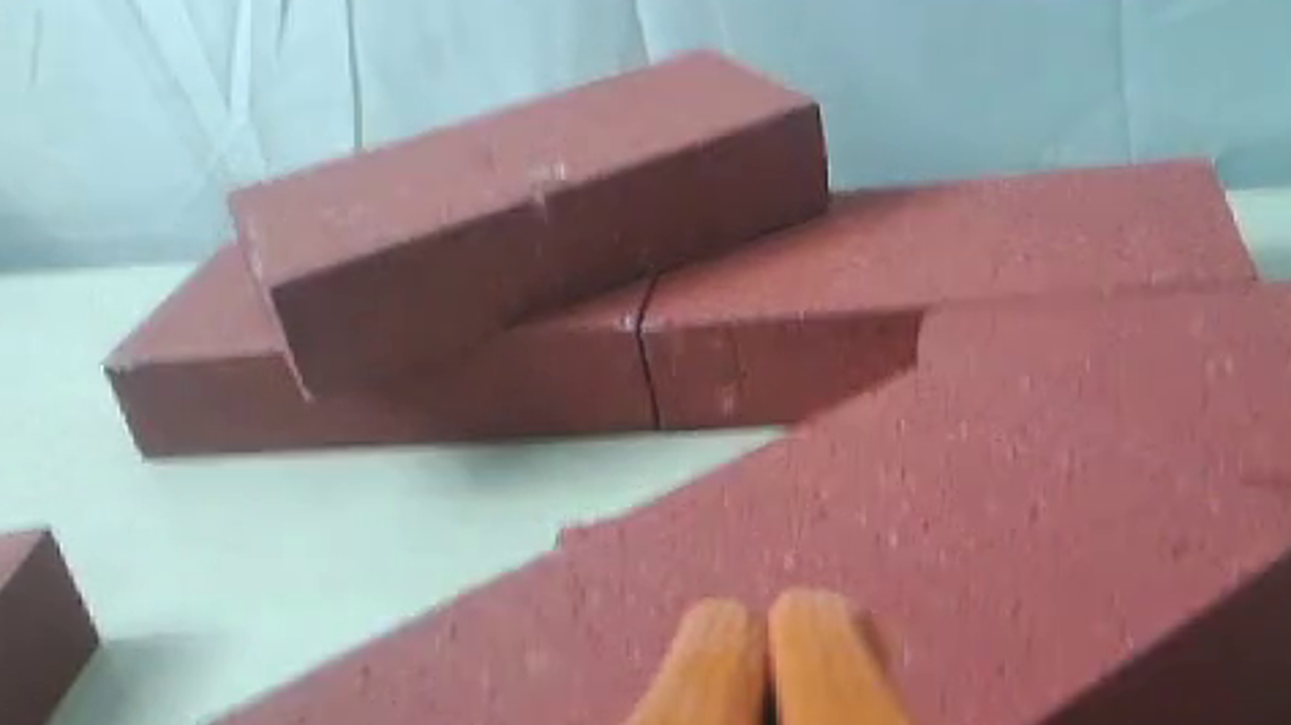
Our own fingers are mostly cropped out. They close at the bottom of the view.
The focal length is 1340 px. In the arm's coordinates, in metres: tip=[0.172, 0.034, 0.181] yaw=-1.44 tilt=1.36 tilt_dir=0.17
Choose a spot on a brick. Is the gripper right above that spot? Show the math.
Brick: pixel (393, 254)
Going straight down, the gripper lands: below the image
Error right in the image: about -0.168 m
Error up in the image: about 0.361 m
Image right, in the arm's axes = (cos(yaw), sin(yaw)) = (cos(-1.44), sin(-1.44)) = (0.130, -0.991)
Image up, in the arm's axes = (-sin(yaw), cos(yaw)) = (0.991, 0.130)
Move = error right * image right + error up * image up = -0.168 * (0.130, -0.991) + 0.361 * (0.991, 0.130) = (0.336, 0.213) m
Target = tip + move = (0.172, 0.034) + (0.336, 0.213) = (0.508, 0.247) m
Length of the move = sqrt(0.336^2 + 0.213^2) = 0.398 m
Lined up (within 0.02 m)? 0.398 >= 0.02, so no
